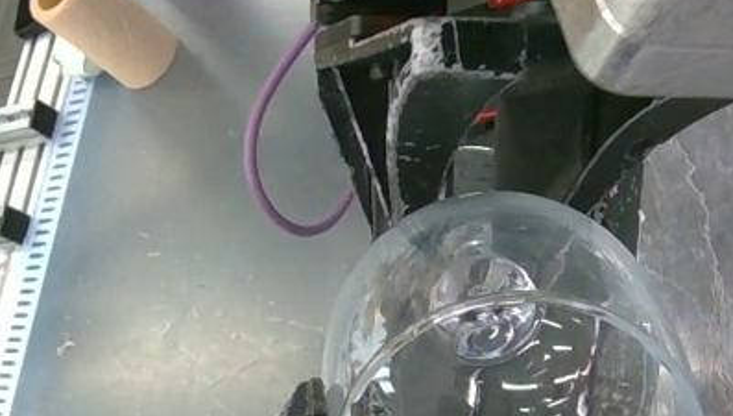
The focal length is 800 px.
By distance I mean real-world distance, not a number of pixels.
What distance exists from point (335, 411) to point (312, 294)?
42.1cm

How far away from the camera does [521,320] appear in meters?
0.185

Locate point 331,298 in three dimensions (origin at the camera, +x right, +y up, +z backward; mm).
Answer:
(-24, -62, -534)

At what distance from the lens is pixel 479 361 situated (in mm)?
183

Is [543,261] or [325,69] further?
[325,69]

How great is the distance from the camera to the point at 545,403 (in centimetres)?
18.0

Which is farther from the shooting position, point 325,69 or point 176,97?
point 176,97

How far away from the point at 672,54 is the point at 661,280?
1.159ft

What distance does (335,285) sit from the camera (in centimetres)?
53.6

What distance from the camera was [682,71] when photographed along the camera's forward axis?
120 mm

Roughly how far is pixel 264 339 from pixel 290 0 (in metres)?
0.289

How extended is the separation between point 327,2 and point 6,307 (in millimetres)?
581

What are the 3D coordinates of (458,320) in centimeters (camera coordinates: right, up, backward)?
(2.1, -2.6, -18.4)

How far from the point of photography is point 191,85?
691mm

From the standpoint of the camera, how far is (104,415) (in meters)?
0.588

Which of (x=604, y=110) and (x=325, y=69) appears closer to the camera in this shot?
(x=604, y=110)

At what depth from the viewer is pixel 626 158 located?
0.210 m

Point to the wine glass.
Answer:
(528, 376)
